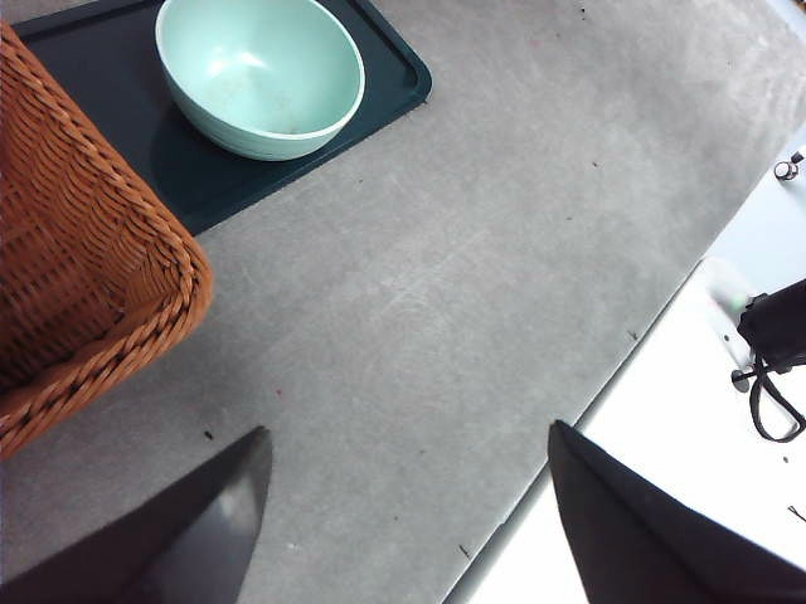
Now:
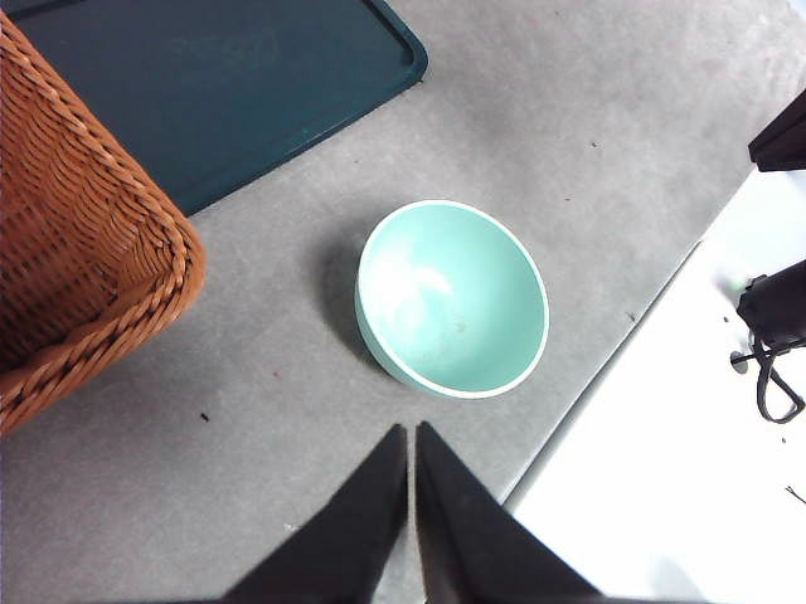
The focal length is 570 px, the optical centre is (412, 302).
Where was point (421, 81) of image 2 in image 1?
[425, 102]
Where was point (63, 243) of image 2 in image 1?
[71, 262]
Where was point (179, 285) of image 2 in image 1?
[186, 304]
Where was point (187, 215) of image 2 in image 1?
[195, 234]
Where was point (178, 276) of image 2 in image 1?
[185, 295]
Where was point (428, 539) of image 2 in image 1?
on the gripper
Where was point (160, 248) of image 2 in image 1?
[168, 268]
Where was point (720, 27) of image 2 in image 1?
[720, 48]
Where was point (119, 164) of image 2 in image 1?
[128, 185]
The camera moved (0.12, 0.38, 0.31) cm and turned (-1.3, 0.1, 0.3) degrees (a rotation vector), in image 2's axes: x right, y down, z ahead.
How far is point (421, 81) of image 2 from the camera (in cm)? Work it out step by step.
In image 1: (425, 102)
Lens distortion: small
Without the rotation = (425, 102) rotated by (1.3, -0.1, -0.3) degrees = (423, 87)
Shift in y = 87 - 81 = 6 px, too small to triangulate
Depth by eye: about 44.9 cm
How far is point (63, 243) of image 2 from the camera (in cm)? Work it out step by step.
In image 1: (71, 262)
Lens distortion: small
Without the rotation = (71, 262) rotated by (1.3, -0.1, -0.3) degrees = (69, 251)
Shift in y = 251 - 243 = 8 px, too small to triangulate
Depth by eye: about 29.7 cm
